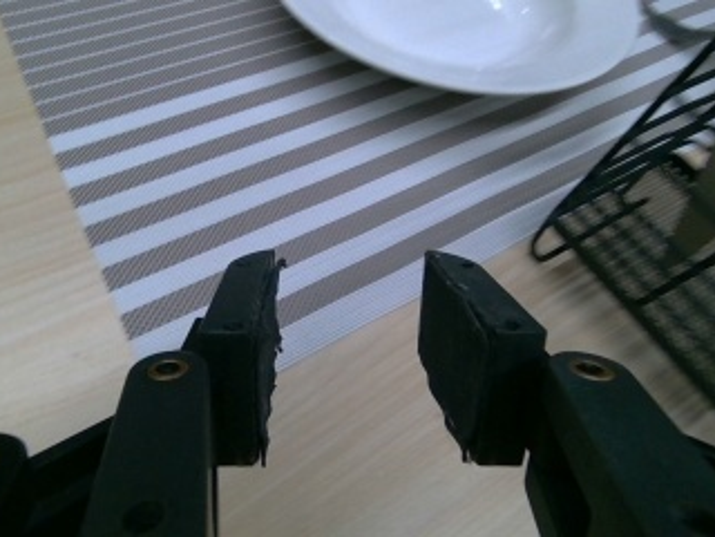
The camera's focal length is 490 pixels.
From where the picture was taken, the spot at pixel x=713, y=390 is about 19 centimeters away.
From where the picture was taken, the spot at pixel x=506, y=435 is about 8 centimeters away.
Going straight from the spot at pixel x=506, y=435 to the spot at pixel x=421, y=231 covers 15 centimeters.
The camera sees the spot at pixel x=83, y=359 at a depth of 17 centimeters.
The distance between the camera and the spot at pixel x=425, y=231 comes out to 22 centimeters.
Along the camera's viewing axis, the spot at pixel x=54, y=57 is 24 centimeters out.
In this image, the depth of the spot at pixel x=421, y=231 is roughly 22 centimeters.
